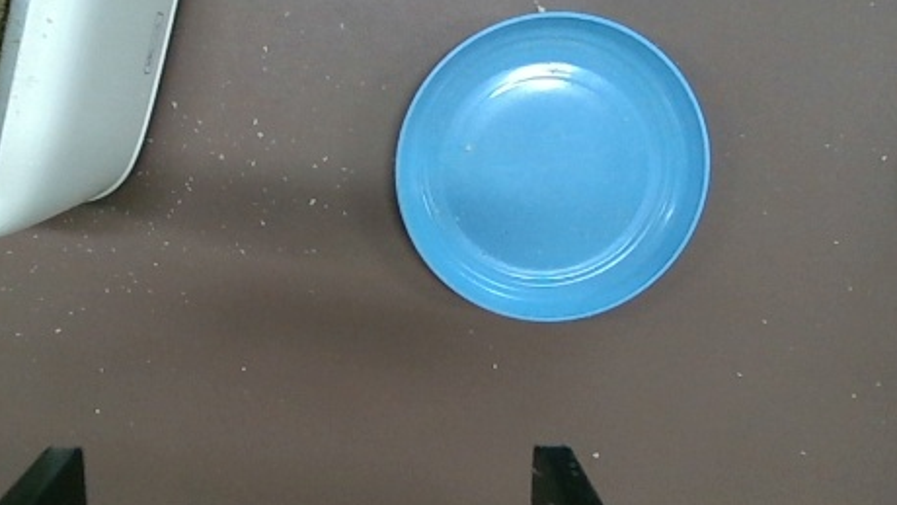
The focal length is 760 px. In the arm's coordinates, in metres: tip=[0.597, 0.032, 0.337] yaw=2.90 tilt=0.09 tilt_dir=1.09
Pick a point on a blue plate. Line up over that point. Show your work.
Blue plate: at (554, 143)
Going straight down, the gripper lands at: (355, 178)
Gap right in the image ≈ 0.130 m
Gap up in the image ≈ 0.023 m
Image right, in the arm's axes = (cos(yaw), sin(yaw)) = (cos(2.90), sin(2.90)) = (-0.971, 0.239)
Image up, in the arm's axes = (-sin(yaw), cos(yaw)) = (-0.239, -0.971)
Move = gap right · image right + gap up · image up = 0.130 · (-0.971, 0.239) + 0.023 · (-0.239, -0.971) = (-0.132, 0.009) m
Target = tip + move = (0.597, 0.032) + (-0.132, 0.009) = (0.465, 0.041) m
Length of the move = √((-0.132)² + 0.009²) = 0.132 m
Lined up already (within 0.02 m)? 0.132 ≥ 0.02, so no
